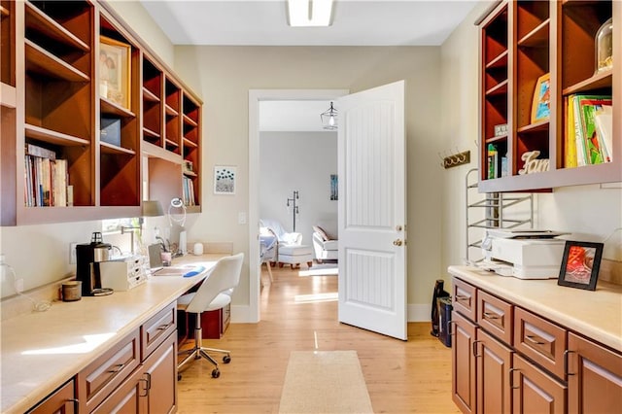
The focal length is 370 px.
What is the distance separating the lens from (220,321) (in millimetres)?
3490

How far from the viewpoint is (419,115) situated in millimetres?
3955

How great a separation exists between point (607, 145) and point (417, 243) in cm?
255

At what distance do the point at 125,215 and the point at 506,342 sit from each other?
6.82 ft

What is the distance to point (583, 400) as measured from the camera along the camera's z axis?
1.24 m

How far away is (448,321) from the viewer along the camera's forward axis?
326 cm

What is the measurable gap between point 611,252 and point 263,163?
23.6 feet

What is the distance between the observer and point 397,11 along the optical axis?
324cm

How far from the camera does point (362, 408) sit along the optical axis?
231 centimetres

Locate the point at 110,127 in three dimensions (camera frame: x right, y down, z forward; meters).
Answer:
(-1.18, -0.46, 2.19)

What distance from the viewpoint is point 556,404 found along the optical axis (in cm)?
136

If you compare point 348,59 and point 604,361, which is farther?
point 348,59

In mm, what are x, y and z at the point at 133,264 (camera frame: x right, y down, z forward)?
(-1018, 332, 2141)

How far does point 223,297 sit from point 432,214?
2.31 m

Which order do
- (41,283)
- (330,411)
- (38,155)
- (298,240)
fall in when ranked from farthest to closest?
(298,240) > (330,411) > (41,283) > (38,155)

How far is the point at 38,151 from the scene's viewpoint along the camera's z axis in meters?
1.59

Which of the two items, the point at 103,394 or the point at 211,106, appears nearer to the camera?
the point at 103,394

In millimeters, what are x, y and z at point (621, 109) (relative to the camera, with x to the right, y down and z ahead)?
(1108, -349, 1331)

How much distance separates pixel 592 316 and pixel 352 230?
102 inches

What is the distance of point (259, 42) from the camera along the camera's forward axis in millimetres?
3850

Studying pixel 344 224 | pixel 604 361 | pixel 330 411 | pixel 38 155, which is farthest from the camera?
pixel 344 224

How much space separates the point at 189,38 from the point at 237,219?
6.22 ft
